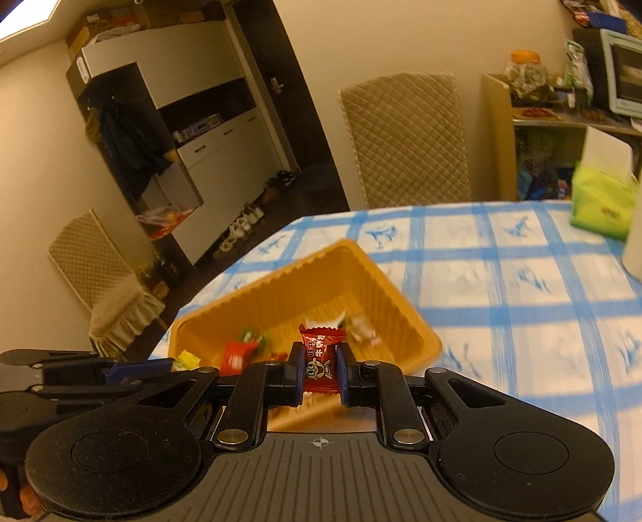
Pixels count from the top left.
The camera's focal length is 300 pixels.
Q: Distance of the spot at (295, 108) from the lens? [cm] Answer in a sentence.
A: The estimated depth of the spot at (295, 108) from the camera is 273.5 cm.
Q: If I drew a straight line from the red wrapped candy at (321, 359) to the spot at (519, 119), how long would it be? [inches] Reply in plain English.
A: Straight-line distance, the red wrapped candy at (321, 359) to the spot at (519, 119): 34.5 in.
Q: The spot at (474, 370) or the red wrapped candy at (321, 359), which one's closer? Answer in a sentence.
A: Between the spot at (474, 370) and the red wrapped candy at (321, 359), the nearer to the camera turns out to be the red wrapped candy at (321, 359).
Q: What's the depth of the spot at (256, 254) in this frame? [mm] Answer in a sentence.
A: The z-distance from the camera to the spot at (256, 254) is 571 mm.
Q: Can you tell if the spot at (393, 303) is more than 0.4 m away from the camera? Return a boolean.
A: False
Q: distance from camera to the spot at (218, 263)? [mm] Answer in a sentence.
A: The spot at (218, 263) appears at a camera distance of 2175 mm.
